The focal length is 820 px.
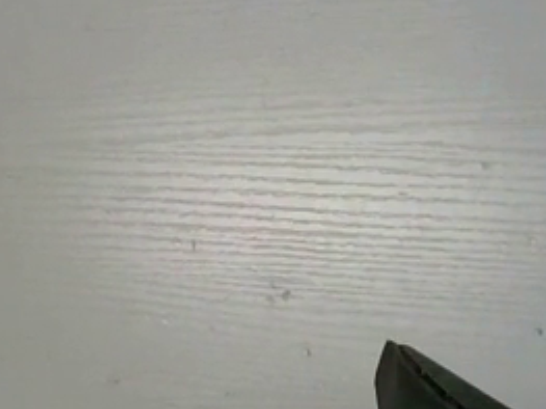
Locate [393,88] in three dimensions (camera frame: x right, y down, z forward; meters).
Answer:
(0.044, -0.043, 0.316)

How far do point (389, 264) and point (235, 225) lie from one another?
0.060 m

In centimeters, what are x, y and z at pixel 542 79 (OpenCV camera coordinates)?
(9.7, -4.4, 30.8)

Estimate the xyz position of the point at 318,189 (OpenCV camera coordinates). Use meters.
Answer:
(0.017, -0.005, 0.314)

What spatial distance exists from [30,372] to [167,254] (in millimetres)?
75

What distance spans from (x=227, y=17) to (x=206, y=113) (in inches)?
1.55

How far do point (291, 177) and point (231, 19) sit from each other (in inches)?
2.72

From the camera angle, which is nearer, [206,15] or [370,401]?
[370,401]

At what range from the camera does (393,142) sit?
31.2 cm

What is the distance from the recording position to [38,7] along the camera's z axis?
13.59 inches

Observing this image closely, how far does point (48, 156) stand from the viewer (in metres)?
0.333

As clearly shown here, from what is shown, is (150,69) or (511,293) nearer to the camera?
(511,293)

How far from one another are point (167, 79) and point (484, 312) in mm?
152

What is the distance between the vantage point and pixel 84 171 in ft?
1.081

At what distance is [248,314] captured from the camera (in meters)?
0.310

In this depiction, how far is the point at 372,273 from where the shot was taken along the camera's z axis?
305 millimetres

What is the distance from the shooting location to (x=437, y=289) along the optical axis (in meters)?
0.301

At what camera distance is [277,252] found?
312 millimetres

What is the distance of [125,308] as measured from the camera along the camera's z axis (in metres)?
0.317
